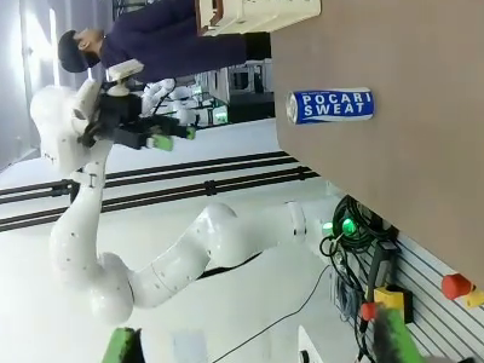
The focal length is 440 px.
### What size is the blue-and-white can along its longest edge?
Around 14.1 cm long.

